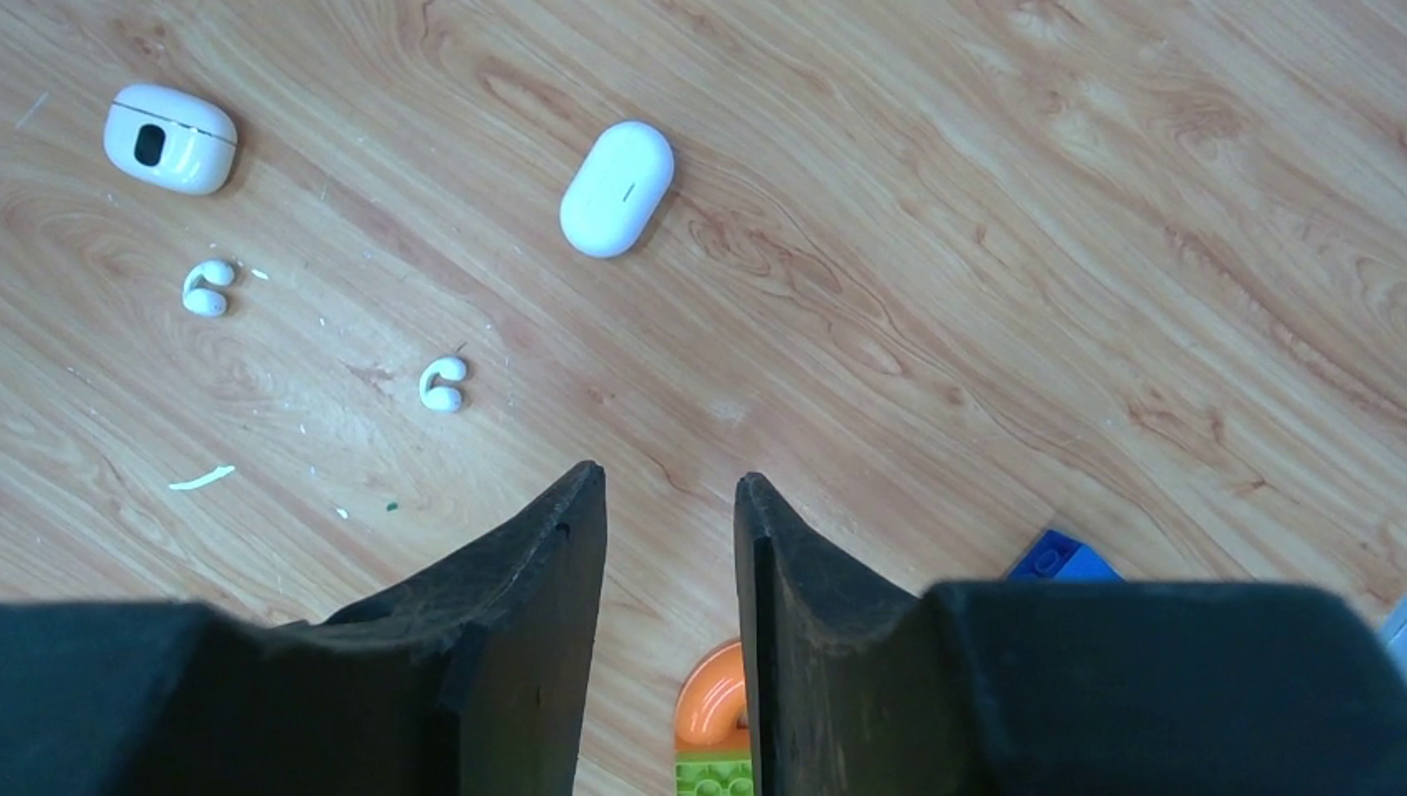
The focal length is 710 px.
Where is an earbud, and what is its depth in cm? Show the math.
Location: (213, 272)
Edges: (200, 315), (213, 260)
Size in the image = sqrt((213 - 200)**2 + (315 - 260)**2) = 57 px
Real size ~ 2.7 cm
Depth = focal length * real size / size in the image = 710 * 2.7 / 57 = 33.6 cm
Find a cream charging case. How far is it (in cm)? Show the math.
Location: (168, 136)
Edges: (155, 182), (185, 93)
Size in the image = sqrt((185 - 155)**2 + (182 - 93)**2) = 94 px
Real size ~ 4.4 cm
Depth = focal length * real size / size in the image = 710 * 4.4 / 94 = 33.2 cm
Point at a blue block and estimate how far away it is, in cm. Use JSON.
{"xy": [1062, 559], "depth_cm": 34.2}
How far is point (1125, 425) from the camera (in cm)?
36.9
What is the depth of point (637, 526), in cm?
36.3
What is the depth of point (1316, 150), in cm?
36.5
